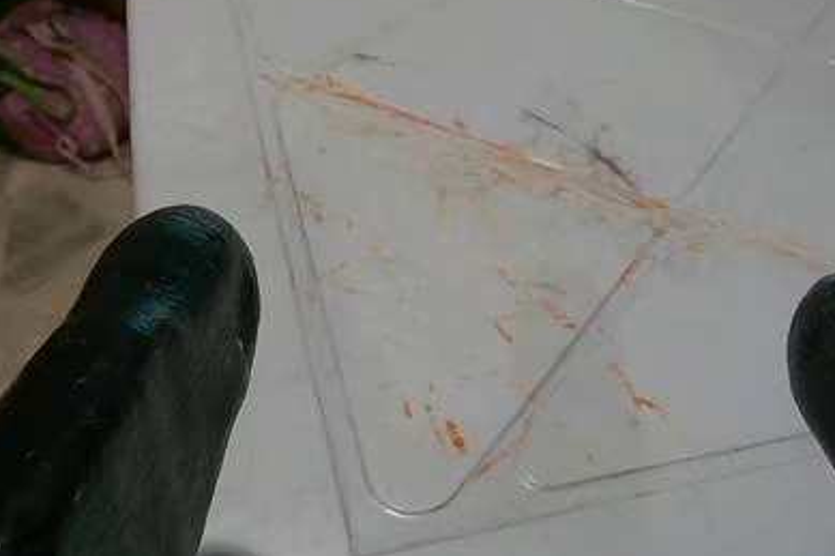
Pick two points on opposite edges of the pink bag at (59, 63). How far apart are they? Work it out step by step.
Physical size ≈ 21.7 cm
Opposite edges: (59, 3), (59, 162)
Size in the image = 162 - 3 = 159 px
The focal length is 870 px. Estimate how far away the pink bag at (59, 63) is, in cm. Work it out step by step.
Distance = focal length · physical size / size in the image = 870 · 21.7 / 159 = 118.7 cm
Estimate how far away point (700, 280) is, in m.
0.203
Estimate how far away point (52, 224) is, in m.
1.114
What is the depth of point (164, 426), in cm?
7.4
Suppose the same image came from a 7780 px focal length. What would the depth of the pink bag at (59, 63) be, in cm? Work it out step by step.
Distance = focal length · physical size / size in the image = 7780 · 21.7 / 159 = 1061.8 cm
